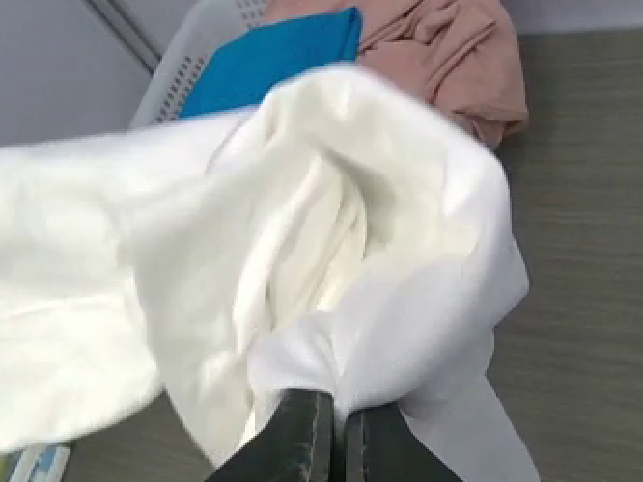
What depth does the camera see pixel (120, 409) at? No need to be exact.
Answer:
11 inches
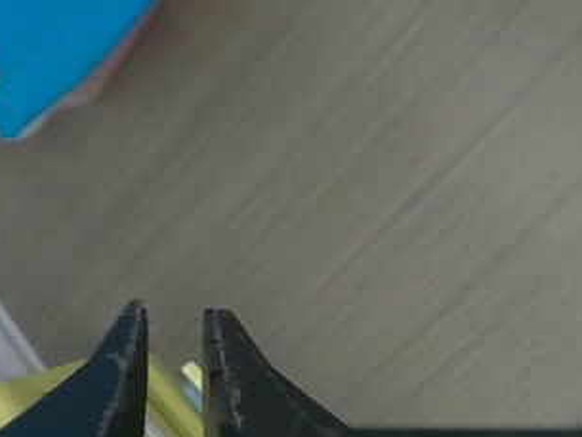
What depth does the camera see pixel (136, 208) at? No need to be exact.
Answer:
23 inches
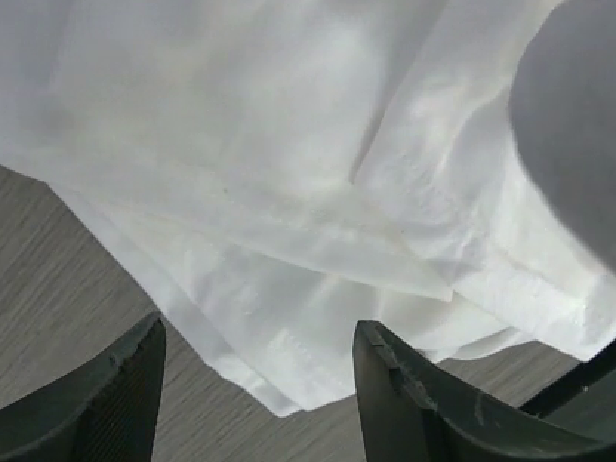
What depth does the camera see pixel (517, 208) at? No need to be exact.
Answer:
7 inches
